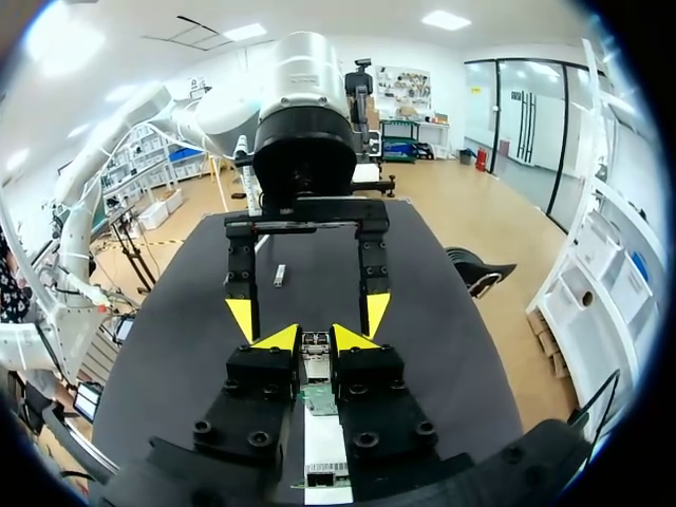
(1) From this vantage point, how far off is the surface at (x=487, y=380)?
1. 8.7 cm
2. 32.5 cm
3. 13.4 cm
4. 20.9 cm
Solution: 4.
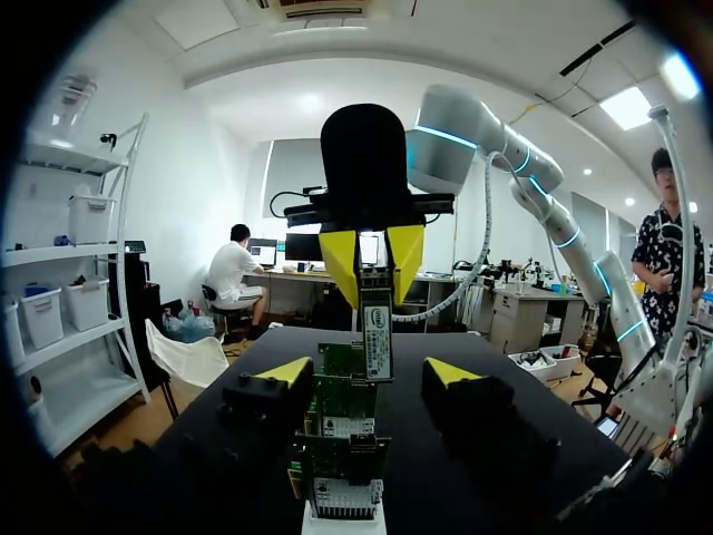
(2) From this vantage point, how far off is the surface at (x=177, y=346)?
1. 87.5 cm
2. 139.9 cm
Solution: 1.
